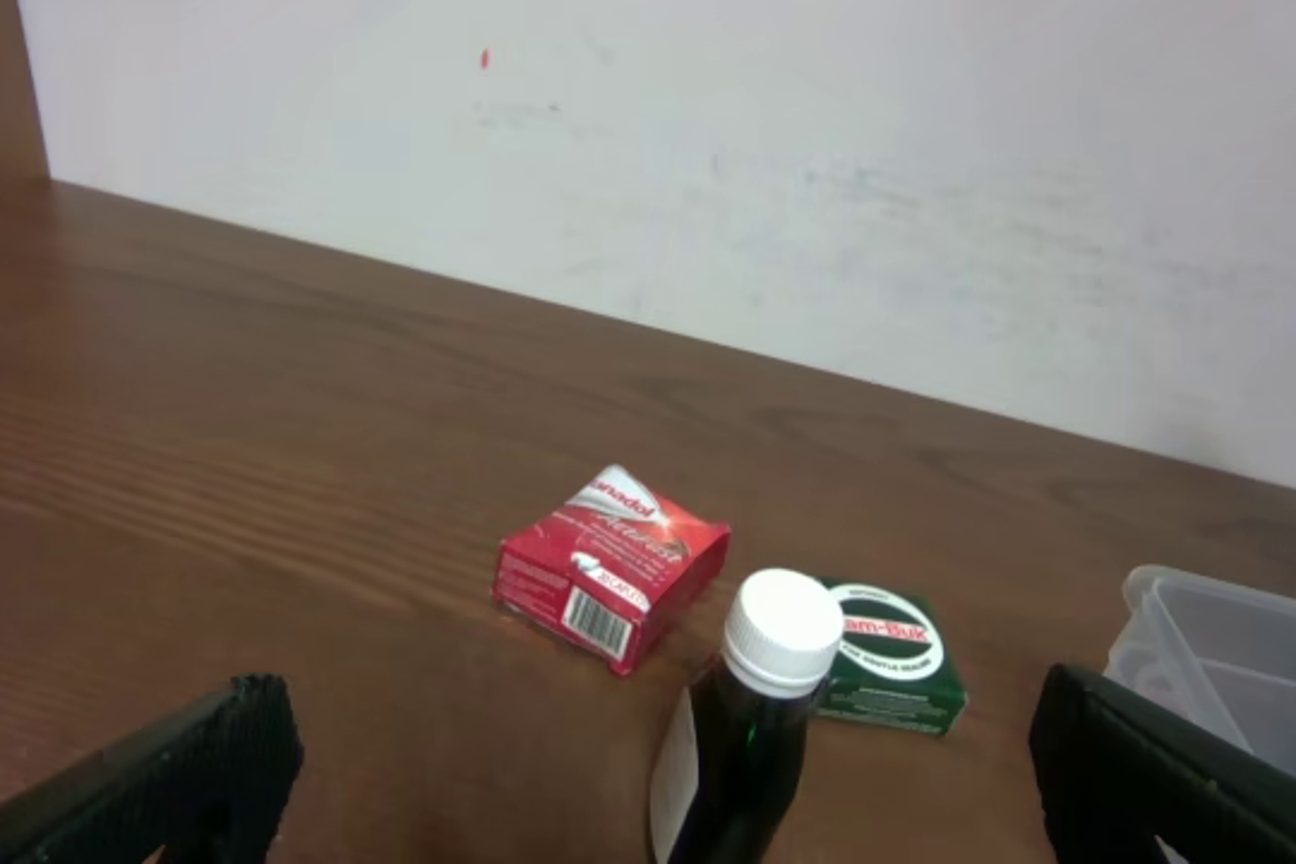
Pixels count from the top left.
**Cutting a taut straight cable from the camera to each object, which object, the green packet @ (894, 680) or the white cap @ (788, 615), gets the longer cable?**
The green packet

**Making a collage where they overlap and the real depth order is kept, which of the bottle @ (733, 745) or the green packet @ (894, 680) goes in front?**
The bottle

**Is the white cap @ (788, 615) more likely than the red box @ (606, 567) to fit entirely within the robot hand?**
Yes

